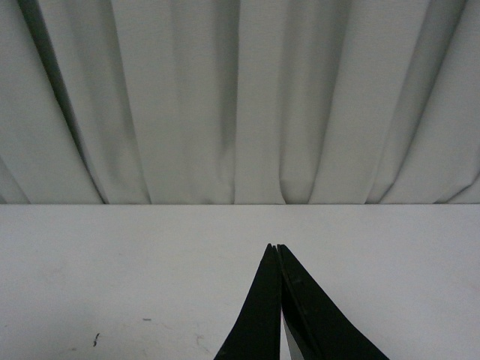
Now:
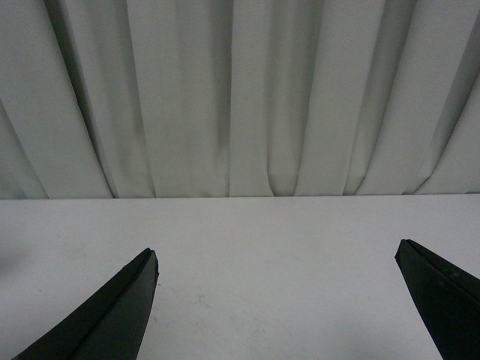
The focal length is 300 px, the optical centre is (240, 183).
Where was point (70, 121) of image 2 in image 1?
[47, 118]
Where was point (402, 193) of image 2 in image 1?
[434, 202]
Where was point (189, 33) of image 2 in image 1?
[186, 10]
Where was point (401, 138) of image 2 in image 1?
[442, 141]
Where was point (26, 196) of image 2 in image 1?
[4, 201]
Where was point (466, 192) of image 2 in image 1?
out of view
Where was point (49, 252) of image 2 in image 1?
[24, 272]
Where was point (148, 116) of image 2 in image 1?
[137, 113]
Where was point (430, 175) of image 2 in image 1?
[470, 182]
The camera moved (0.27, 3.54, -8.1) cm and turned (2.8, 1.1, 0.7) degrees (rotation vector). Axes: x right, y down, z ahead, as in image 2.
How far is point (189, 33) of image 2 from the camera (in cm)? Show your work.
In image 1: (186, 10)
Lens distortion: small
Corrected for the turn = (186, 10) rotated by (-2.8, -1.1, -0.7) degrees = (180, 29)
Shift in x = 180 - 189 = -9 px, too small to triangulate
Depth ≈ 42.6 cm
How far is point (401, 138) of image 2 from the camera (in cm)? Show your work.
In image 1: (442, 141)
Lens distortion: small
Corrected for the turn = (442, 141) rotated by (-2.8, -1.1, -0.7) degrees = (432, 154)
Shift in x = 432 - 401 = 31 px
Pixels from centre = 432 - 240 = 192 px
Depth = (focal length * move right - pixels from centre * move ahead) / shift = (300 * 0.27 - 192 * (-8.1)) / 31 = (81 - (-1555.2)) / 31 = 1636.2 / 31 = 52.8 cm
